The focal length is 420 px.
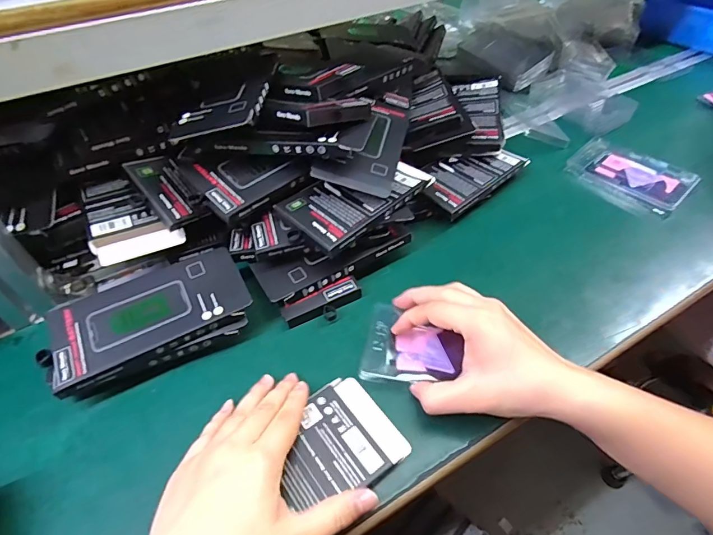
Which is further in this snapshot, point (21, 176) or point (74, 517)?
point (21, 176)

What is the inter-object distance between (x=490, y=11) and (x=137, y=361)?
2.611 ft

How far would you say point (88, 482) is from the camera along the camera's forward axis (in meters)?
0.30

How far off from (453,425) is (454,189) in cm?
25.3

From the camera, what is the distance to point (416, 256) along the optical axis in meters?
0.43

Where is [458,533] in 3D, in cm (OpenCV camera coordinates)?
(9.7, 25.3, 39.8)

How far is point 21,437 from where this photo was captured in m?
0.32

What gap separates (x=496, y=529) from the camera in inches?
33.75

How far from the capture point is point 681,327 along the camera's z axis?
24.71 inches

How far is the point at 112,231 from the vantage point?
0.38 m

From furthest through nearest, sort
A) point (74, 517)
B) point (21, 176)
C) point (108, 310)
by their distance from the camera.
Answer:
point (21, 176)
point (108, 310)
point (74, 517)

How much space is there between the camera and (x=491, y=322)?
294mm

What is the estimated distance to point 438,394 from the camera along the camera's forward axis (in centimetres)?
30.4

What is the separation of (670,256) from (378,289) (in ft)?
1.01

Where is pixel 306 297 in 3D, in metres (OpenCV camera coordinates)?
(-0.046, 0.027, 0.382)

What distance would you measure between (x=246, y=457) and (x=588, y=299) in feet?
1.08

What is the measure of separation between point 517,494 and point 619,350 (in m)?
0.69

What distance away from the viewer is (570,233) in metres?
0.45

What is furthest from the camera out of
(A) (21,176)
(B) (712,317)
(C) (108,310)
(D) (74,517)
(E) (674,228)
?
(B) (712,317)

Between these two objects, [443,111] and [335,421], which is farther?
[443,111]

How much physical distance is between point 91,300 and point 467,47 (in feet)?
2.06

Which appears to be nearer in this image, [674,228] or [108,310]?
[108,310]

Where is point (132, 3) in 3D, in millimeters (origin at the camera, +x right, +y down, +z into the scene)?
(-166, -195, 309)
